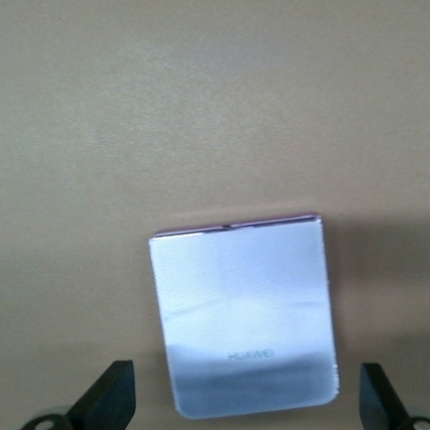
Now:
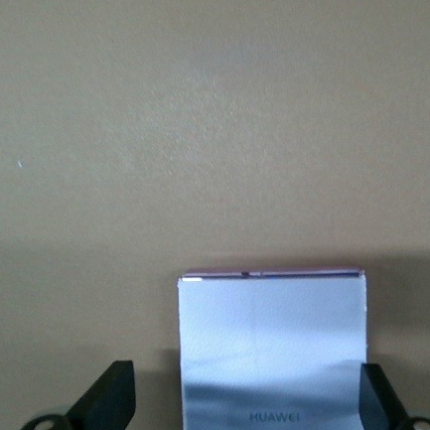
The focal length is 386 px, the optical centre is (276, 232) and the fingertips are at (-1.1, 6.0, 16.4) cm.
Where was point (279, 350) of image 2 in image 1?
[248, 294]
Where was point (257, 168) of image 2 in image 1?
[213, 130]
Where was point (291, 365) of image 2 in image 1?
[261, 308]
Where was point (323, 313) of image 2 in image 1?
[285, 256]
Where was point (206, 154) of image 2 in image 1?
[163, 121]
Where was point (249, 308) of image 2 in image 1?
[217, 258]
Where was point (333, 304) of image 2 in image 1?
[293, 247]
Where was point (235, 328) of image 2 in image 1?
[207, 278]
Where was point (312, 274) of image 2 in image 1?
[272, 222]
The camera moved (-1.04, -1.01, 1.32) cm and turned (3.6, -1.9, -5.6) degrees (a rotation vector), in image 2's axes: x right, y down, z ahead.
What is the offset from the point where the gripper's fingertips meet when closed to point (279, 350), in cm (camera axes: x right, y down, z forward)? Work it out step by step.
In image 1: (248, 294)
Lens distortion: small
Without the rotation = (248, 294) rotated by (-3.6, 1.9, 5.6) degrees = (253, 317)
Shift in y = 317 - 350 = -33 px
Pixels from centre = 317 - 232 = 85 px
Depth = (focal length * move down - pixels from centre * move ahead) / shift = (386 * (-1.01) - 85 * 1.32) / (-33) = (-389.86 - 112.2) / (-33) = -502.06 / (-33) = 15.2 cm
Right of the camera = (x - centre x) * depth / focal length = (279 - 276) * 15.2 / 386 = 0.1 cm
Down from the camera = (y - centre y) * depth / focal length = (350 - 232) * 15.2 / 386 = 4.6 cm
From the fingertips = (right, down, depth) - fingertips = (0.1, 4.6, 15.2) - (-1.1, 6.0, 16.4) = (1.2, -1.4, -1.2) cm
Between the fingers? maybe
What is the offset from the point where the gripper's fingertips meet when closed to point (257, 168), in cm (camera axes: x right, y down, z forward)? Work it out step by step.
In image 1: (213, 130)
Lens distortion: small
Without the rotation = (213, 130) rotated by (-3.6, 1.9, 5.6) degrees = (236, 151)
Shift in x = 236 - 257 = -21 px
Pixels from centre = 236 - 276 = -40 px
Depth = (focal length * move right - pixels from centre * move ahead) / shift = (386 * (-1.04) - (-40) * 1.32) / (-21) = (-401.44 - (-52.8)) / (-21) = -348.64 / (-21) = 16.6 cm
Right of the camera = (x - centre x) * depth / focal length = (257 - 276) * 16.6 / 386 = -0.8 cm
Down from the camera = (y - centre y) * depth / focal length = (168 - 232) * 16.6 / 386 = -2.8 cm
From the fingertips = (right, down, depth) - fingertips = (-0.8, -2.8, 16.6) - (-1.1, 6.0, 16.4) = (0.3, -8.8, 0.2) cm
Between the fingers? no
